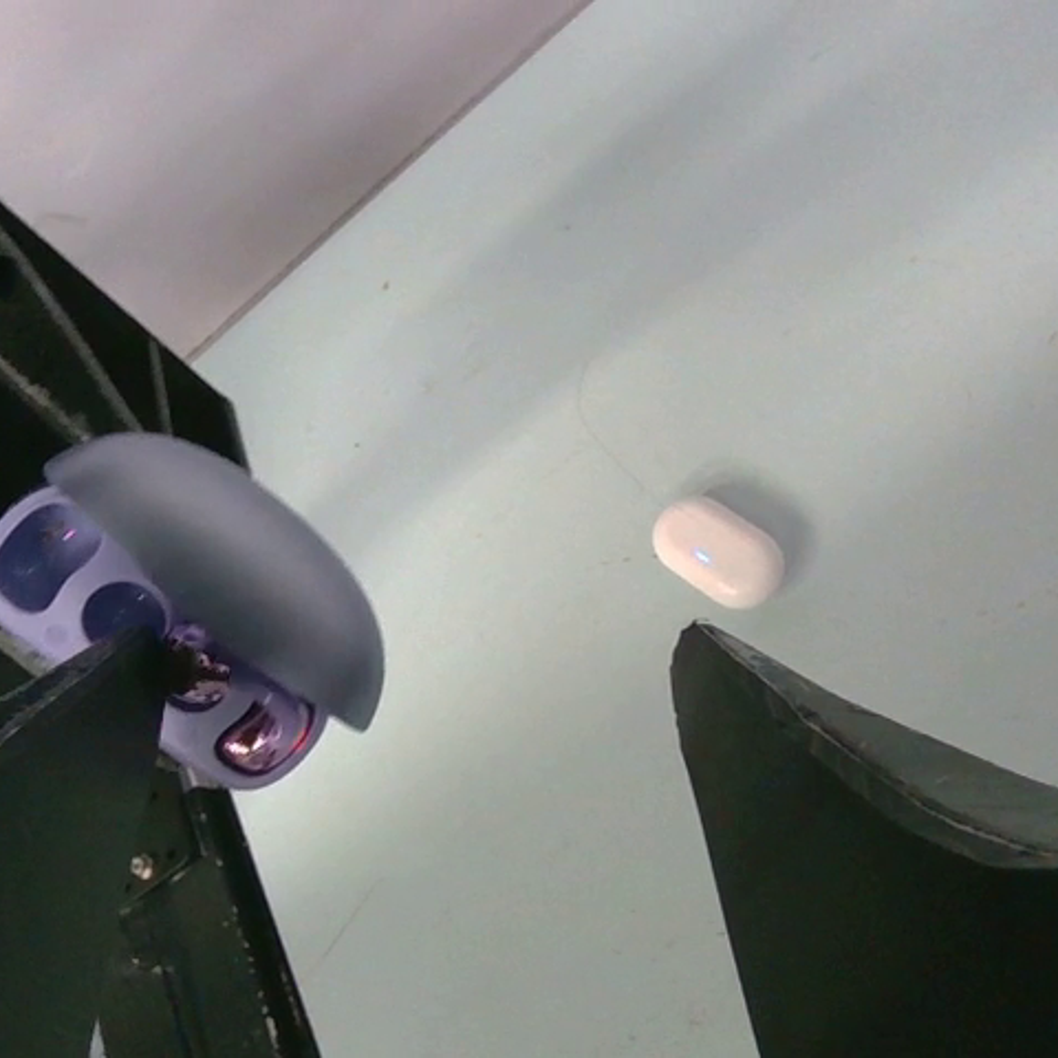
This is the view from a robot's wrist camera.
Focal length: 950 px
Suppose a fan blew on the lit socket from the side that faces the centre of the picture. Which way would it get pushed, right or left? Left.
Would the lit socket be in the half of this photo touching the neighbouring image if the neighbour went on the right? No.
